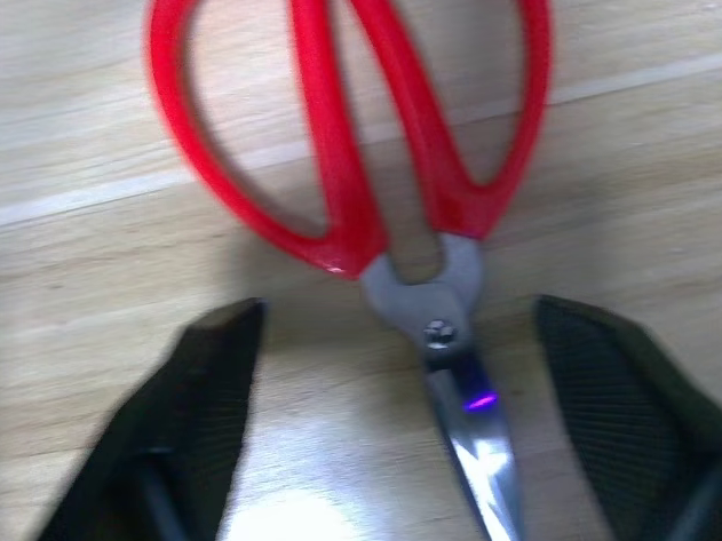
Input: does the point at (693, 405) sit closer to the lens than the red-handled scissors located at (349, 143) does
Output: yes
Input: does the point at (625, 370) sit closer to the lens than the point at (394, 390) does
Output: yes
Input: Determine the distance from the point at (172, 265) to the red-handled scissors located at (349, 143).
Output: 0.054 m
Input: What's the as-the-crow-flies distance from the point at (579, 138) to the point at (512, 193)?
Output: 0.025 m
